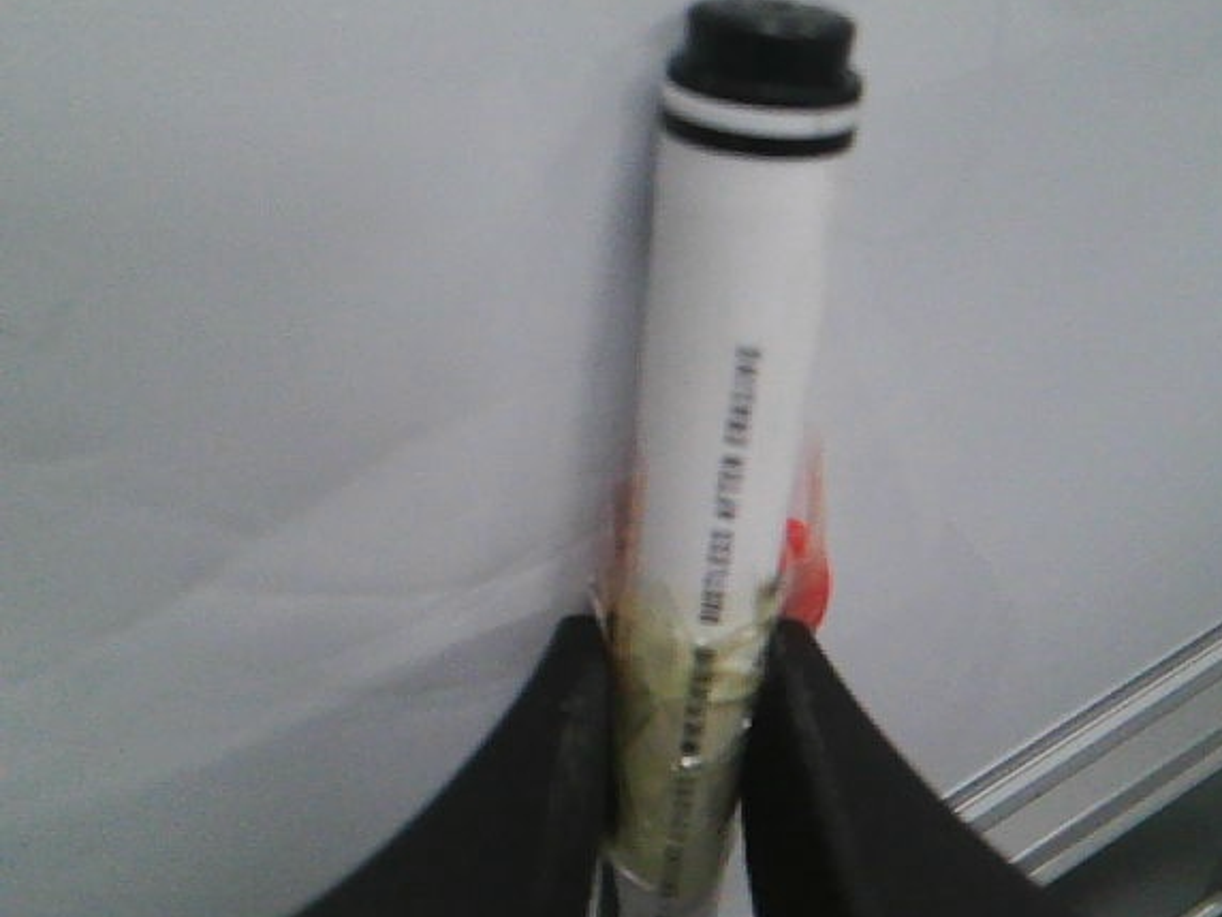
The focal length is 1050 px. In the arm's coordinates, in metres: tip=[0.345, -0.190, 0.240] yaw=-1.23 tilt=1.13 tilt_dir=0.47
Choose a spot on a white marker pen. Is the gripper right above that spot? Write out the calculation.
White marker pen: at (761, 86)
Going straight down, the gripper lands at: (681, 696)
Gap right in the picture: about 0.020 m
Gap up in the picture: about 0.013 m
Picture right, in the arm's axes = (cos(yaw), sin(yaw)) = (cos(-1.23), sin(-1.23)) = (0.334, -0.942)
Picture up, in the arm's axes = (-sin(yaw), cos(yaw)) = (0.942, 0.334)
Move = gap right * picture right + gap up * picture up = 0.020 * (0.334, -0.942) + 0.013 * (0.942, 0.334) = (0.019, -0.014) m
Target = tip + move = (0.345, -0.190) + (0.019, -0.014) = (0.364, -0.204) m
Distance to move = sqrt(0.019^2 + (-0.014)^2) = 0.024 m
Lined up (within 0.02 m)? 0.024 >= 0.02, so no
